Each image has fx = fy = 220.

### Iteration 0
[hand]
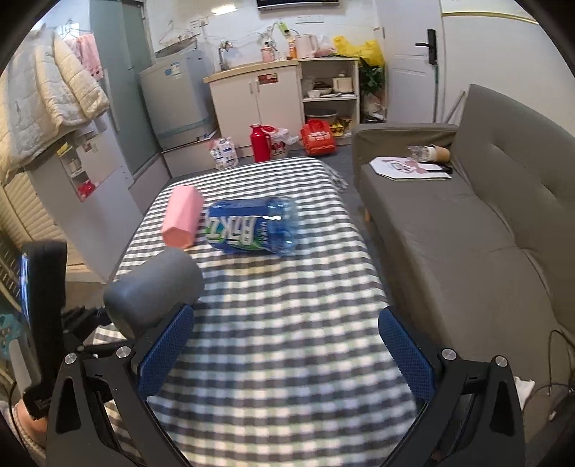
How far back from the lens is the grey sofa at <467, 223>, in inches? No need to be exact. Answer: Roughly 22in from the viewpoint.
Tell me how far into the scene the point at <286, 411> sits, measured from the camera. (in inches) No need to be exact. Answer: Depth: 6in.
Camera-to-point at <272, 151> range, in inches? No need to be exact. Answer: That's 61in.
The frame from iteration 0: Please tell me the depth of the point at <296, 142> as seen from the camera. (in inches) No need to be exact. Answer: I'd say 68in.
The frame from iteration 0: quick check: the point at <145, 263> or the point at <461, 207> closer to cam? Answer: The point at <145, 263> is nearer.

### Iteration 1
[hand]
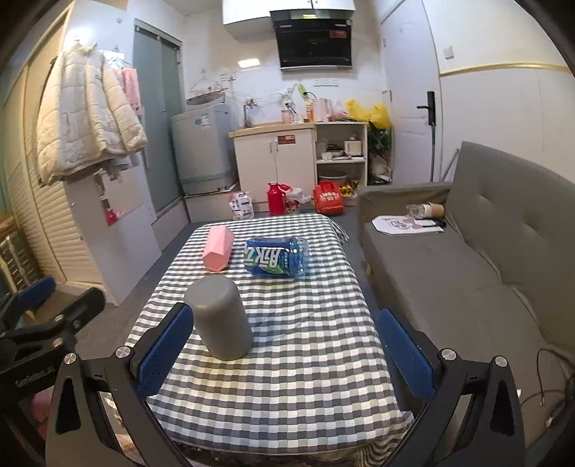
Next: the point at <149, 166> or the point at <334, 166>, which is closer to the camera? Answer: The nearer one is the point at <149, 166>.
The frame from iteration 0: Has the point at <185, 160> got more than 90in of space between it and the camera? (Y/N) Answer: N
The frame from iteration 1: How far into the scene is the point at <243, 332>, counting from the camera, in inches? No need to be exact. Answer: The camera is 10in from the point at <243, 332>.
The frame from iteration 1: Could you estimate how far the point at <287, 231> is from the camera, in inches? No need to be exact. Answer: Estimated at 23in.
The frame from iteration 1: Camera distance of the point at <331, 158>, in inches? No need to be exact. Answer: About 77in from the camera.
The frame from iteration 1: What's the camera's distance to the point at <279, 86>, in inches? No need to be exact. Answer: It's about 74in away.
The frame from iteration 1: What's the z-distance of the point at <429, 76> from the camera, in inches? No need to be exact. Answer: 38in, roughly.
